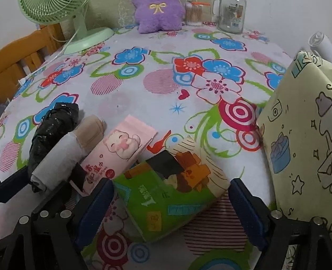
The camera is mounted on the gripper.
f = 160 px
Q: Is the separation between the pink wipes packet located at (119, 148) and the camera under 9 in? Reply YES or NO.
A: YES
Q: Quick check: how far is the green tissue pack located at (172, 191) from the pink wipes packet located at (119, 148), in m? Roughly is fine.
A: ~0.07 m
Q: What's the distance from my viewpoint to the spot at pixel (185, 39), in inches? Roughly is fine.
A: ~13 in
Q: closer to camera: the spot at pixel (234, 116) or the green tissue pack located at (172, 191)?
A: the green tissue pack located at (172, 191)
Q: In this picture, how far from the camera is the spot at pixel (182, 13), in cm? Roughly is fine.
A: ~36 cm
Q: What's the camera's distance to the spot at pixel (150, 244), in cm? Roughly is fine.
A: ~10 cm
